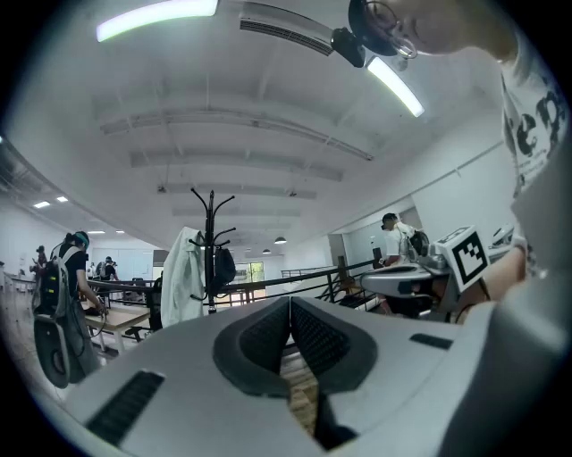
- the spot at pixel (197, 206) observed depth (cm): 427
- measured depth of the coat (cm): 68
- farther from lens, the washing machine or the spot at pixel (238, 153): washing machine not found
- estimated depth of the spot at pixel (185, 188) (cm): 319
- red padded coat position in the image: not in view
